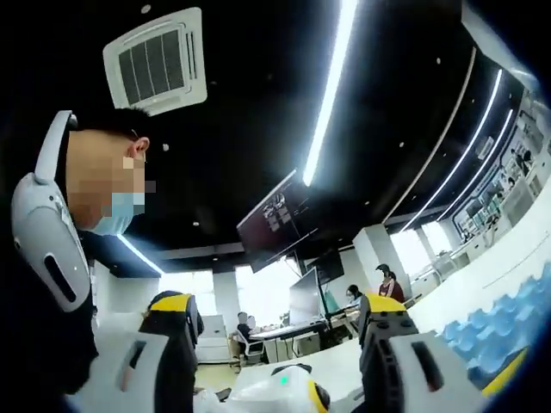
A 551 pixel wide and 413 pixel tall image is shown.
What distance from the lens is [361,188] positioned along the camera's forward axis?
3089 mm

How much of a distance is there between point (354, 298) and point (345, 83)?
2924mm

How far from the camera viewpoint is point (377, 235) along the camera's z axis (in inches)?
163.30

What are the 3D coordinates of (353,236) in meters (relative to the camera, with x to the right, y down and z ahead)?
(1.990, 0.606, 4.498)

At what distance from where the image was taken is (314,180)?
2.727 metres

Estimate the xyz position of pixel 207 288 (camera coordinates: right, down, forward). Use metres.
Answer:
(-1.848, 1.983, 4.231)

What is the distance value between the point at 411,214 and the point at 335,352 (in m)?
5.700

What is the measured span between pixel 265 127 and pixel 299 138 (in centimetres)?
46.0

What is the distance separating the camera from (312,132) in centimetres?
208.2

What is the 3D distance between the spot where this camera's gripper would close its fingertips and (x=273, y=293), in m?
4.631

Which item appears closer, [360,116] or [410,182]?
[360,116]

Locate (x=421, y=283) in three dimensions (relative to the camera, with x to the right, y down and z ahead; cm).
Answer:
(253.4, 124.4, 228.7)

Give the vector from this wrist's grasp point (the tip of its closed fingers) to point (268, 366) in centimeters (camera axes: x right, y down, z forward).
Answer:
(-4.4, 44.1, 30.1)

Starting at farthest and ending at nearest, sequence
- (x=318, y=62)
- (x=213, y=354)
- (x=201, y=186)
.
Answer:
(x=213, y=354) > (x=201, y=186) > (x=318, y=62)

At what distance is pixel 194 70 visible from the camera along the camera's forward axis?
39.42 inches

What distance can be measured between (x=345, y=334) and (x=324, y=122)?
8.185 feet

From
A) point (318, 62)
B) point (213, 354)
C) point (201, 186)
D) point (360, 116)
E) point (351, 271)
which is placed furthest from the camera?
point (351, 271)

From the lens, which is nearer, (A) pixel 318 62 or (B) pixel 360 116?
(A) pixel 318 62

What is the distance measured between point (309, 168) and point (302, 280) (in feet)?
5.494

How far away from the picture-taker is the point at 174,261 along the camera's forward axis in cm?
384.5

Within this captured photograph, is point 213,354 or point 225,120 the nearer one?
point 225,120

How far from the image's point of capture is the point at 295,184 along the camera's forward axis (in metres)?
0.928

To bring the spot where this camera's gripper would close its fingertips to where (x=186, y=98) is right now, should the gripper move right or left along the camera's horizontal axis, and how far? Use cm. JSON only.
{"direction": "left", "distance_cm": 79.6}

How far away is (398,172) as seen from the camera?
292.0 cm

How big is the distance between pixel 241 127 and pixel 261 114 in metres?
0.272

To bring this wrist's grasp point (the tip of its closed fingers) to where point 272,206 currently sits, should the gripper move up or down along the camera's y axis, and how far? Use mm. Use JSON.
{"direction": "up", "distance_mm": 91}

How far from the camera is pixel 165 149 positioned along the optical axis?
1779 mm
